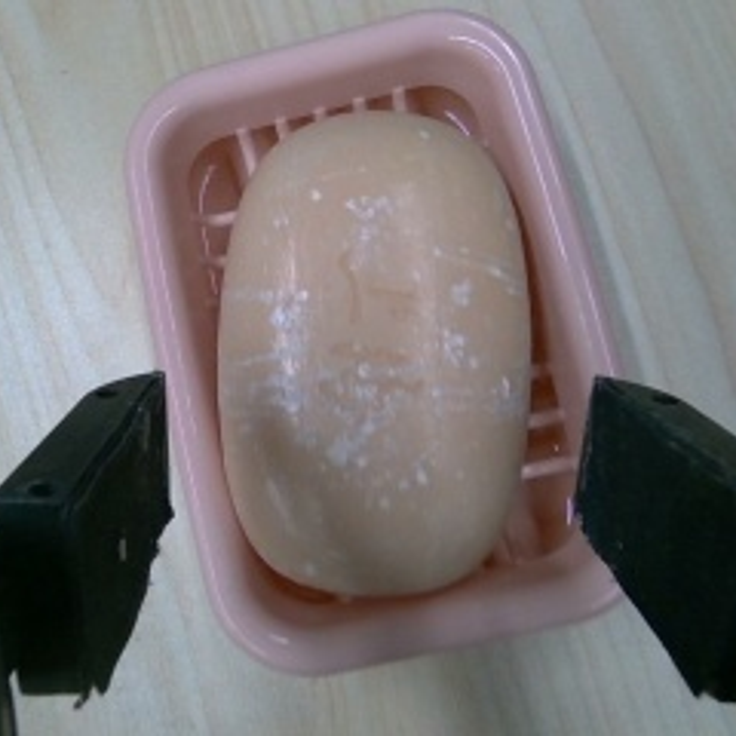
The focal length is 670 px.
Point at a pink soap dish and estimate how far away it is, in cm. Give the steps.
Location: (433, 65)
Endpoints: (309, 44), (448, 645)
Size in pixels = √((448 − 309)² + (645 − 44)²) = 617 px
Actual size ≈ 11.9 cm
Distance from the camera = focal length × actual size / size in pixels = 670 × 11.9 / 617 = 12.9 cm
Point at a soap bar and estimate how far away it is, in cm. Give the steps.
Location: (375, 357)
Endpoints: (374, 111), (374, 593)
Size in pixels = 593 − 111 = 482 px
Actual size ≈ 8.9 cm
Distance from the camera = focal length × actual size / size in pixels = 670 × 8.9 / 482 = 12.4 cm
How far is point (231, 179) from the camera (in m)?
0.14
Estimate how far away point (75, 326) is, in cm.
16.8
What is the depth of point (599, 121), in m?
0.16
